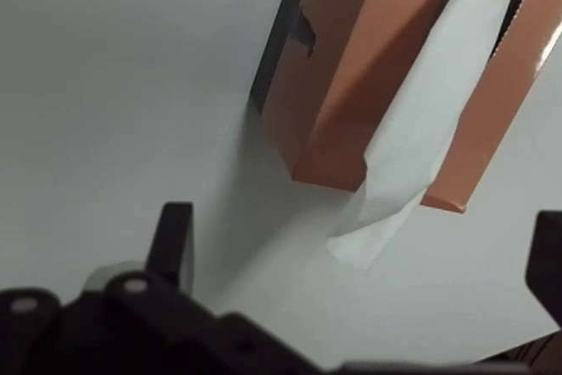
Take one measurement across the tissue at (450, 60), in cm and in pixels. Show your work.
Actual span ≈ 2.9 cm
Endpoints: (423, 45), (481, 77)
Span in pixels = sqrt((481 - 423)^2 + (77 - 45)^2) = 66 px
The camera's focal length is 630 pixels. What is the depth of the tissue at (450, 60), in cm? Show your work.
Depth = focal length * actual span / span in pixels = 630 * 2.9 / 66 = 27.7 cm
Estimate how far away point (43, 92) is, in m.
0.421
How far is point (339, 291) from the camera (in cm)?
56.0
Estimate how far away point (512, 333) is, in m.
0.637
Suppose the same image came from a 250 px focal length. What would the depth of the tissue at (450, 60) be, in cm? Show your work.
Depth = focal length * actual span / span in pixels = 250 * 2.9 / 66 = 11.0 cm
